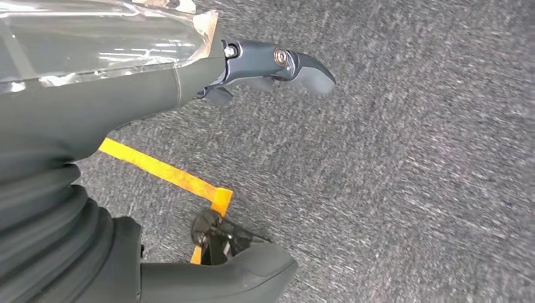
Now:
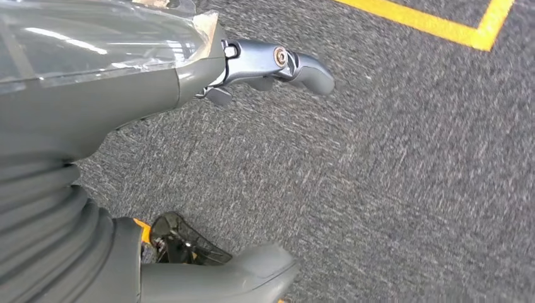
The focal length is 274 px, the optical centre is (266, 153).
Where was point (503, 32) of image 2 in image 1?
out of view
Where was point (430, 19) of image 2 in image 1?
out of view
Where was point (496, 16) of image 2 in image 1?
out of view
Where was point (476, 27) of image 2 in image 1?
out of view
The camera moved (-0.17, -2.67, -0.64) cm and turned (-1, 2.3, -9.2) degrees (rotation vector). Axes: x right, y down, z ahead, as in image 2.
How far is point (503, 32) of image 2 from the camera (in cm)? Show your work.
Same point in image 1: out of view, so can't triangulate
Depth ≈ 56.6 cm
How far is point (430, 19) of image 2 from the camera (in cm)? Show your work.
Same point in image 1: out of view, so can't triangulate
Depth ≈ 58.8 cm
